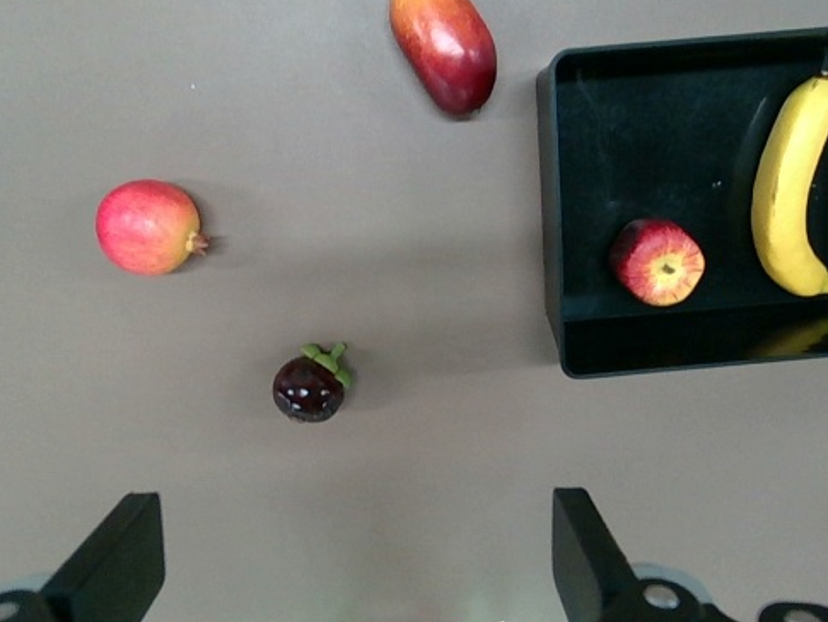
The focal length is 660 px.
Alignment to the apple near [658, 260], two components please: lateral and vertical. I need it in cm. right by 21cm and up by 3cm
find the forward offset of the apple near [658, 260] from the fingertips along the approach axis
I need it in cm. approx. 36cm
